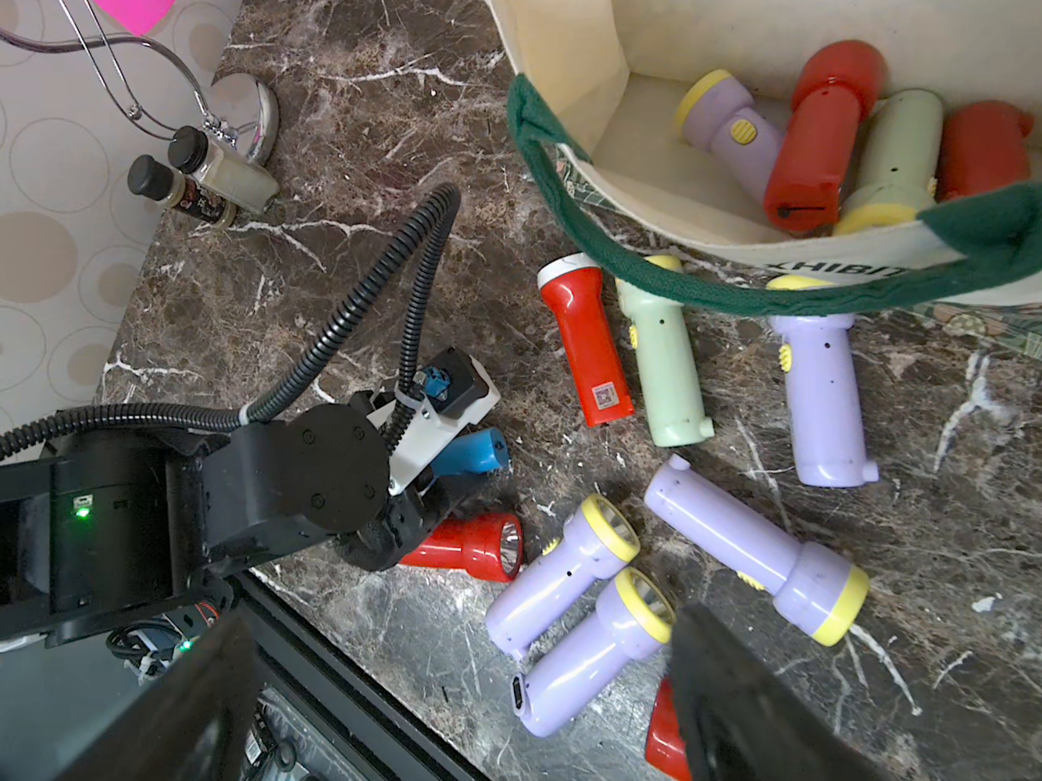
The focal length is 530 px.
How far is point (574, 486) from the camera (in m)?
0.40
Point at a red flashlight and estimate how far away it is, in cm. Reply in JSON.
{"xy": [571, 281], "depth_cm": 38.3}
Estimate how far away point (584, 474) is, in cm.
39.6
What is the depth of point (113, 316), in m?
0.73
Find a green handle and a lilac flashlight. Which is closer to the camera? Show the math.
Green handle: pixel (1014, 226), depth ~ 14.1 cm
Lilac flashlight: pixel (629, 626), depth ~ 32.7 cm
Compare the depths: 14.1 < 32.7
Answer: green handle
